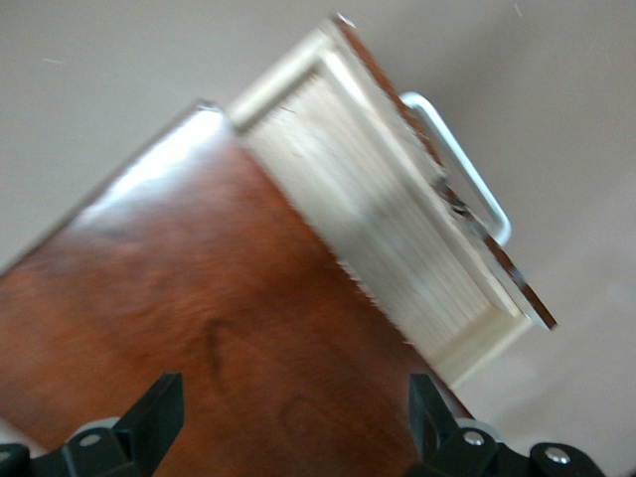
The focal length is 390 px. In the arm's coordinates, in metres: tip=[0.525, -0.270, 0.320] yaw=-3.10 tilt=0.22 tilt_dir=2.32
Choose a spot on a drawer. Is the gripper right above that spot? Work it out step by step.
Drawer: pixel (397, 219)
Going straight down, the gripper lands at: (282, 288)
Error right in the picture ≈ 0.118 m
Error up in the picture ≈ 0.028 m
Picture right, in the arm's axes = (cos(yaw), sin(yaw)) = (cos(-3.10), sin(-3.10)) = (-0.999, -0.042)
Picture up, in the arm's axes = (-sin(yaw), cos(yaw)) = (0.042, -0.999)
Move = error right × picture right + error up × picture up = 0.118 × (-0.999, -0.042) + 0.028 × (0.042, -0.999) = (-0.117, -0.033) m
Target = tip + move = (0.525, -0.270) + (-0.117, -0.033) = (0.408, -0.303) m
Length of the move = √((-0.117)² + (-0.033)²) = 0.122 m
Lined up (within 0.02 m)? 0.122 ≥ 0.02, so no
